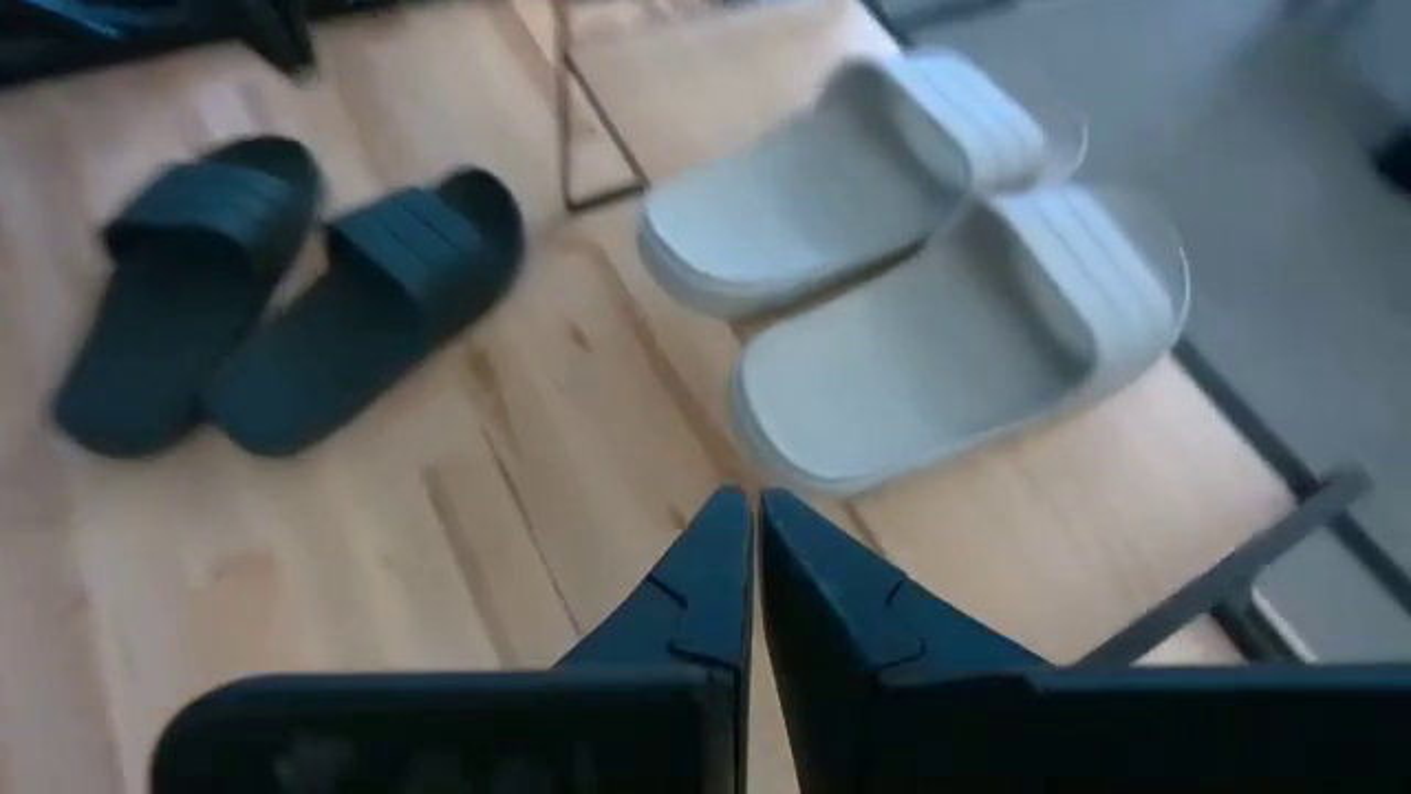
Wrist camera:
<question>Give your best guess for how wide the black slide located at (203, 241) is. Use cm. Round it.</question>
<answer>10 centimeters</answer>
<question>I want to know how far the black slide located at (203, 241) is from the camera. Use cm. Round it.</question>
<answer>45 centimeters</answer>
